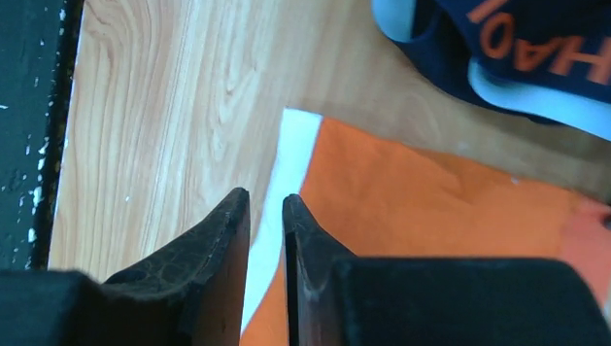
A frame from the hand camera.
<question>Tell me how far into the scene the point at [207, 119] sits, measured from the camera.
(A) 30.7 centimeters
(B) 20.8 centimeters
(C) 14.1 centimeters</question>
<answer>(B)</answer>
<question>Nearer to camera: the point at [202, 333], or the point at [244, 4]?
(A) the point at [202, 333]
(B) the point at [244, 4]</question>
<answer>(A)</answer>
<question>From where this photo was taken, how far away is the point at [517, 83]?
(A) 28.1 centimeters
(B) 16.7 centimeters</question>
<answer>(B)</answer>
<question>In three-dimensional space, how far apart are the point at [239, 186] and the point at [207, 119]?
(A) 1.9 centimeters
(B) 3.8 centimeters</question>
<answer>(B)</answer>
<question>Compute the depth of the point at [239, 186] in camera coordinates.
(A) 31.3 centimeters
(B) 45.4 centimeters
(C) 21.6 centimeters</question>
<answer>(C)</answer>
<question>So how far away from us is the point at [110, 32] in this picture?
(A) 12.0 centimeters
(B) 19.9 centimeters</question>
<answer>(B)</answer>
